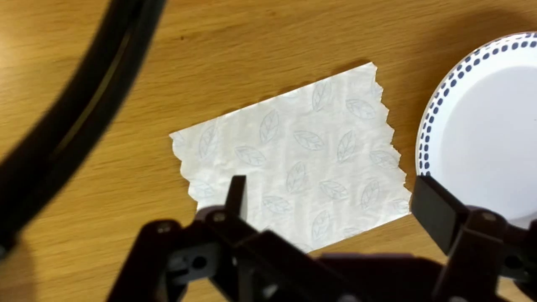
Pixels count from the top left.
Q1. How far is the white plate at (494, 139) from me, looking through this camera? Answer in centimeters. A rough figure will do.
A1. The camera is 38cm from the white plate at (494, 139).

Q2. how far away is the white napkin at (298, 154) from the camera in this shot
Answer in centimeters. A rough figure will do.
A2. Somewhere near 36cm.

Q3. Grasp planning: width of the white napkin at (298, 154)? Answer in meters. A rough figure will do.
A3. About 0.24m, judging by the image.

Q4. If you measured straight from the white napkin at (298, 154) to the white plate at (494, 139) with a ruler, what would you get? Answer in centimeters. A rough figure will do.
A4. Close to 24cm.

